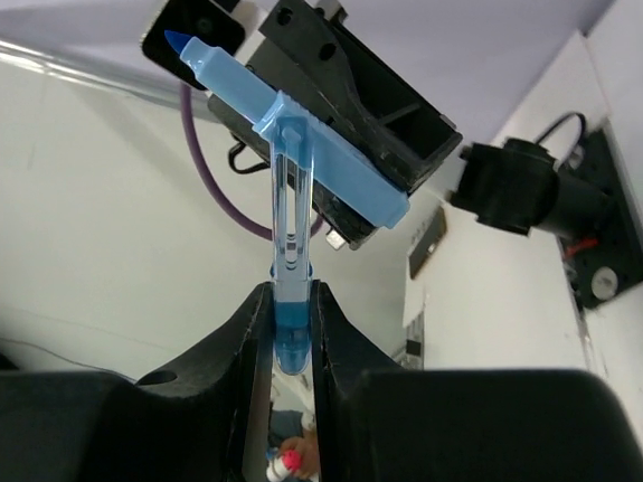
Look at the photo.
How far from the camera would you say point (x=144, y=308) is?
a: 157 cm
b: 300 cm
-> a
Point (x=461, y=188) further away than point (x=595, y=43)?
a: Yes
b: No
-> b
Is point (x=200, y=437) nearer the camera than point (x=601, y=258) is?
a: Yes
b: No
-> a
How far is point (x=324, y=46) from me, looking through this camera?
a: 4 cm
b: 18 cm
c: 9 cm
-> b
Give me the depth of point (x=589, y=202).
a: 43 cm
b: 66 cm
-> a
